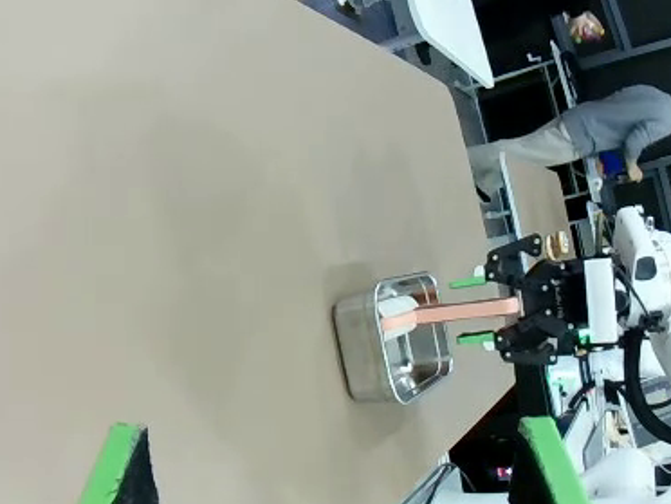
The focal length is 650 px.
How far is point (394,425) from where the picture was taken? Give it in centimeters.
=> ~72.5 centimeters
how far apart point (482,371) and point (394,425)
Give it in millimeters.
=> ~351 millimeters
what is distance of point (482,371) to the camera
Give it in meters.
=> ~1.031 meters
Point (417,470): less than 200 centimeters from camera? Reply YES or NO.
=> YES
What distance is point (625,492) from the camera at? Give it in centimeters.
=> ~92.1 centimeters
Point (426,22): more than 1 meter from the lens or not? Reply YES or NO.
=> YES
